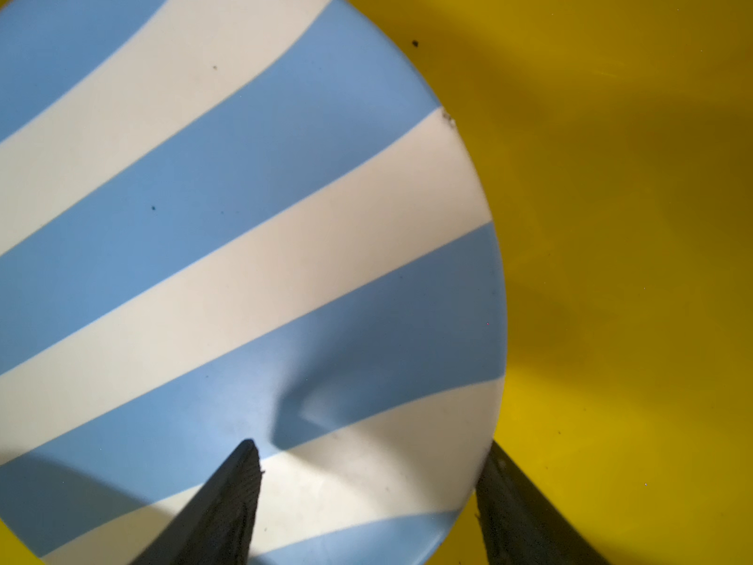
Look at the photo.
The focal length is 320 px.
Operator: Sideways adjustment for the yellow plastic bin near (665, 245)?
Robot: right: 10.8 cm
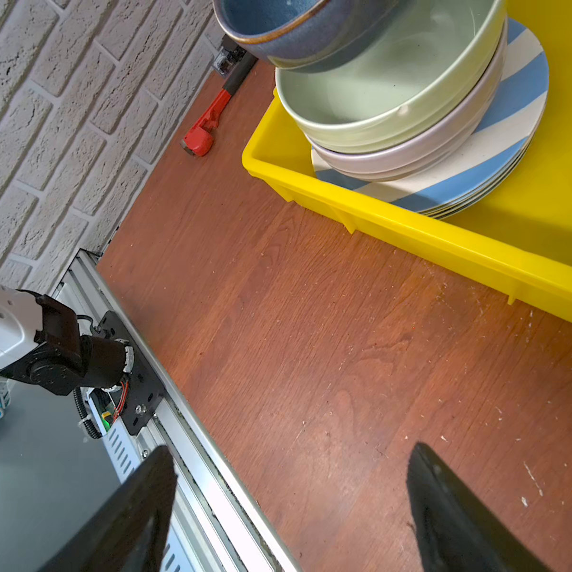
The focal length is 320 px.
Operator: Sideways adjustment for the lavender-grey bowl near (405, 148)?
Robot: right: 8.3 cm
